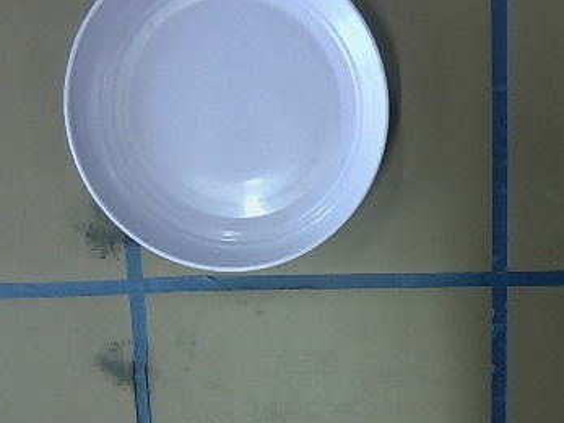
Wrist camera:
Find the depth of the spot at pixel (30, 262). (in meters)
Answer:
About 0.529 meters.
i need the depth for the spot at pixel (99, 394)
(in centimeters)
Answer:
The depth is 53.1 centimeters.
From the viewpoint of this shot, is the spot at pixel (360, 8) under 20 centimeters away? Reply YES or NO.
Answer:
NO
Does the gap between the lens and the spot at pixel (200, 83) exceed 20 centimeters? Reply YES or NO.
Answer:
YES
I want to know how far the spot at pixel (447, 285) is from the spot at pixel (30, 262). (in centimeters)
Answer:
Straight line: 27.9 centimeters.
